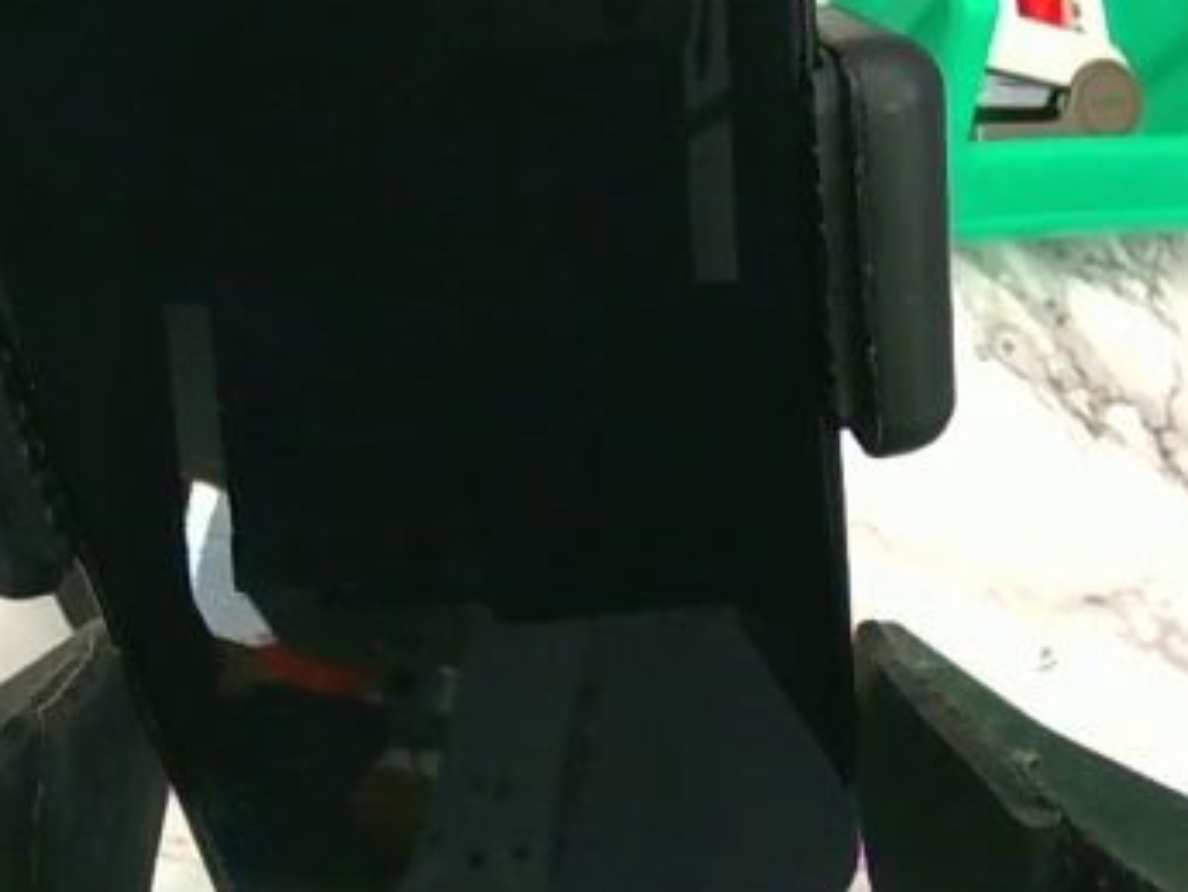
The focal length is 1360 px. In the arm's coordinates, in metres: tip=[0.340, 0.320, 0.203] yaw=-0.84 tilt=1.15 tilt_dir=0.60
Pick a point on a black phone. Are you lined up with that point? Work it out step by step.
Black phone: pixel (335, 5)
Where the gripper would land if it went straight down: (505, 658)
Error right in the image ≈ -0.026 m
Error up in the image ≈ 0.041 m
Image right, in the arm's axes = (cos(yaw), sin(yaw)) = (cos(-0.84), sin(-0.84)) = (0.667, -0.745)
Image up, in the arm's axes = (-sin(yaw), cos(yaw)) = (0.745, 0.667)
Move = error right * image right + error up * image up = -0.026 * (0.667, -0.745) + 0.041 * (0.745, 0.667) = (0.013, 0.047) m
New position = tip + move = (0.340, 0.320) + (0.013, 0.047) = (0.353, 0.367) m
Distance to move = sqrt(0.013^2 + 0.047^2) = 0.049 m
Lined up (within 0.02 m)? 0.049 >= 0.02, so no
